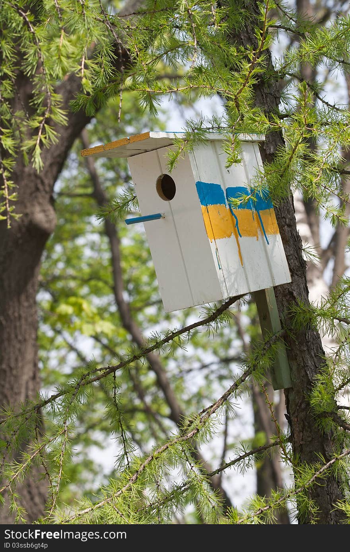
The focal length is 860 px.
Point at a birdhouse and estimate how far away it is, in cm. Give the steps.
Pixel: (203, 218)
Edge pixels: (143, 134), (254, 291)
Span in pixels = √((254 - 143)² + (291 - 134)²) = 192 px
True span ≈ 31.7 cm
Depth = focal length × true span / span in pixels = 860 × 31.7 / 192 = 142.0 cm
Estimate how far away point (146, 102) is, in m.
1.348
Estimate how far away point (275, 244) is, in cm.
146.4
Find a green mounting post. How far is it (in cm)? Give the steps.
Pixel: (273, 327)
Edge pixels: (263, 290), (284, 388)
Span in pixels = √((284 - 263)² + (388 - 290)²) = 100 px
True span ≈ 17.3 cm
Depth = focal length × true span / span in pixels = 860 × 17.3 / 100 = 148.8 cm
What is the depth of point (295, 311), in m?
1.464
